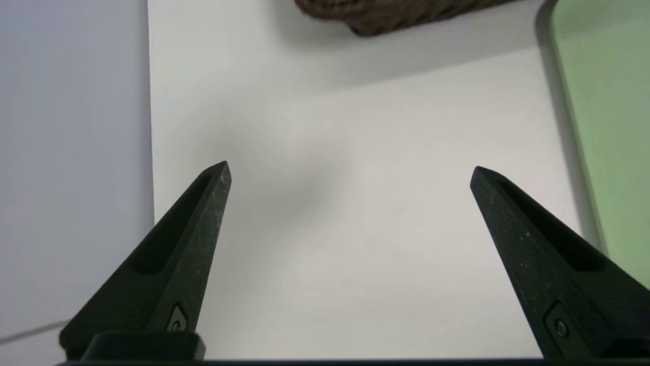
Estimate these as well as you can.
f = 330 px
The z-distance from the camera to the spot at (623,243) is 25.5 cm.
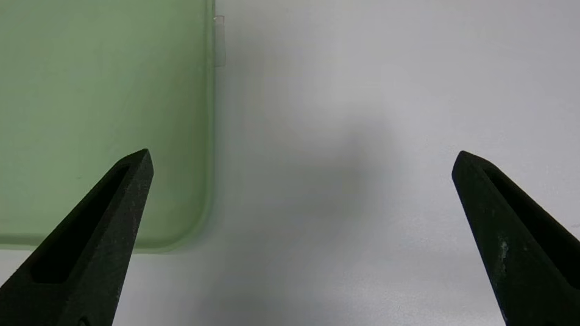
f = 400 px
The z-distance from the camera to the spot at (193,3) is 24.2 cm.
